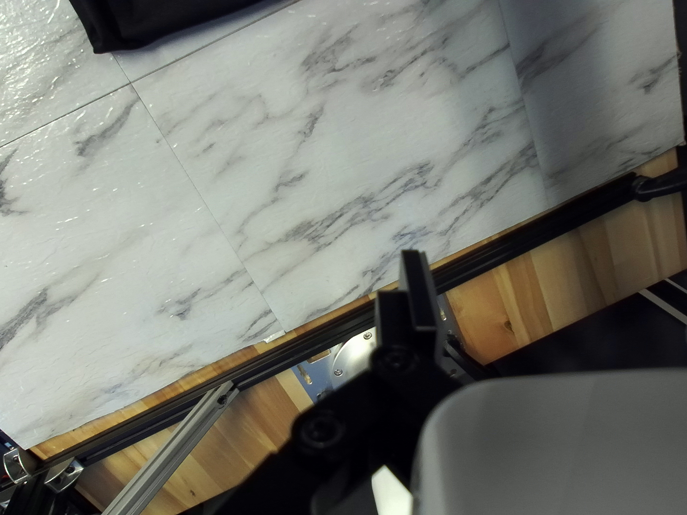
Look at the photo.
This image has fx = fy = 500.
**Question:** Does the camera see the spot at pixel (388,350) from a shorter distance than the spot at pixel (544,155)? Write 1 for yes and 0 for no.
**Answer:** 1

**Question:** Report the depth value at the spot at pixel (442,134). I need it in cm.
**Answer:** 46.9 cm

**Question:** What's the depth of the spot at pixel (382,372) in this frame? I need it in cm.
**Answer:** 10.2 cm

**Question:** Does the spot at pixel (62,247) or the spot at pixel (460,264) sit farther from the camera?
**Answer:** the spot at pixel (460,264)

